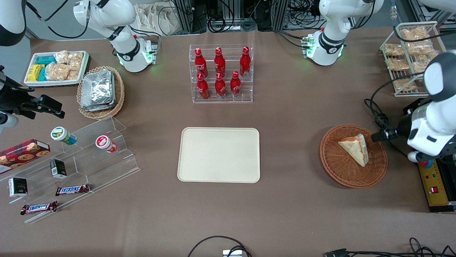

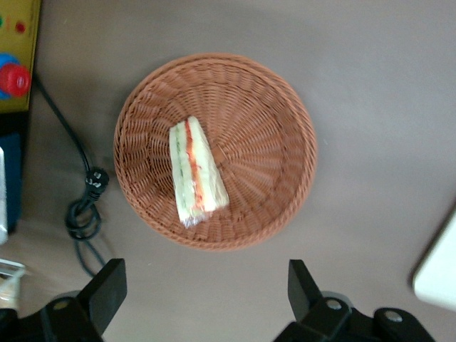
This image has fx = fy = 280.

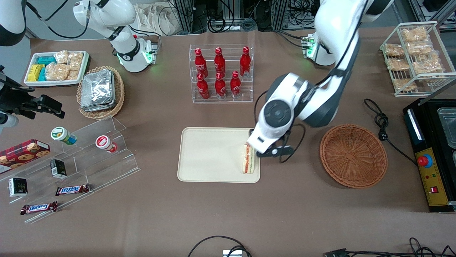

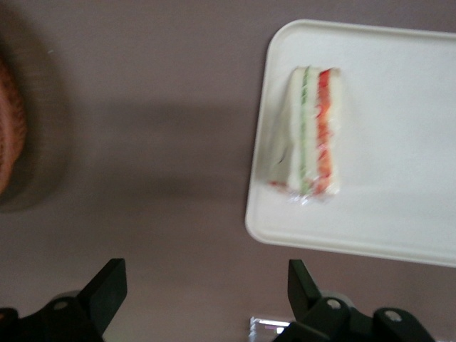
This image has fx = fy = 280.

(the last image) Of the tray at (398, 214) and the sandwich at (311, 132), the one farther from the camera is the tray.
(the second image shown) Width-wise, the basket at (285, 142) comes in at 291 millimetres.
